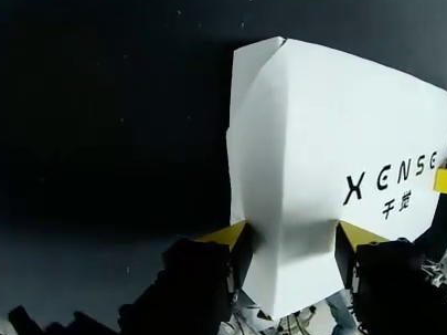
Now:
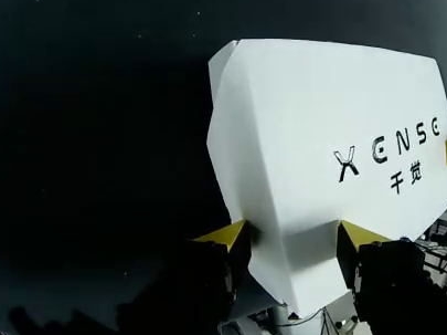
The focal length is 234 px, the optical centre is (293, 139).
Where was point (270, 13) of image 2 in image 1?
[312, 12]
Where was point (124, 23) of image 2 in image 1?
out of view
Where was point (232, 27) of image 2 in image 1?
[272, 18]
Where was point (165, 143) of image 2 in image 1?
[182, 128]
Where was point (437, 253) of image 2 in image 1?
hidden
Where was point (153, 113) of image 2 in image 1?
[175, 95]
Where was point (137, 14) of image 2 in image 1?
out of view
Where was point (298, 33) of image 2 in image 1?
[333, 38]
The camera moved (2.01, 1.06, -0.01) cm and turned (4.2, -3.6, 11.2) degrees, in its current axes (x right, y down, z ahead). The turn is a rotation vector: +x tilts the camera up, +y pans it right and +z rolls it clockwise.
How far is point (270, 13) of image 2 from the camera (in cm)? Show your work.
In image 1: (312, 12)
Lens distortion: too large to triangulate
Estimated depth ~ 13.5 cm
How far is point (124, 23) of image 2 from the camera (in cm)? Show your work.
In image 1: out of view, so can't triangulate
Estimated depth ~ 8.8 cm
